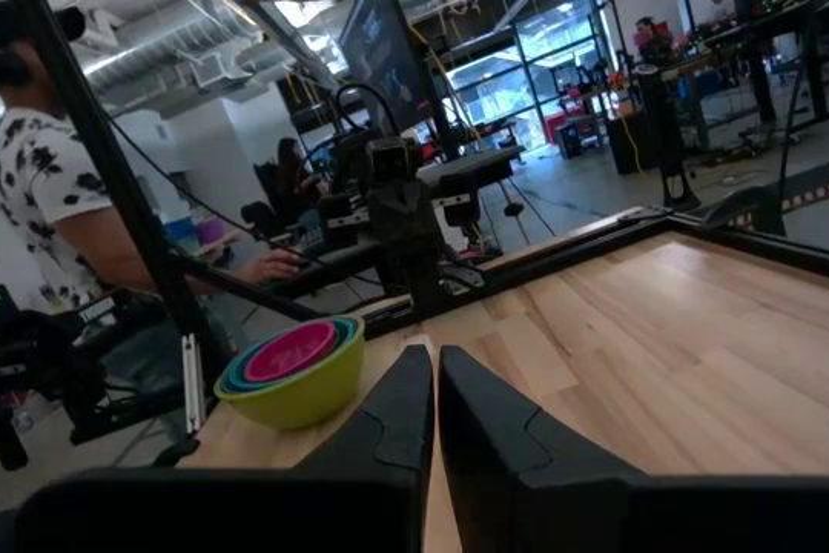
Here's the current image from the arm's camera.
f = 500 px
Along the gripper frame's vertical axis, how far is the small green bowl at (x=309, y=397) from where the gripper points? 245 millimeters down
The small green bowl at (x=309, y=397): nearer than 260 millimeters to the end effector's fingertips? no
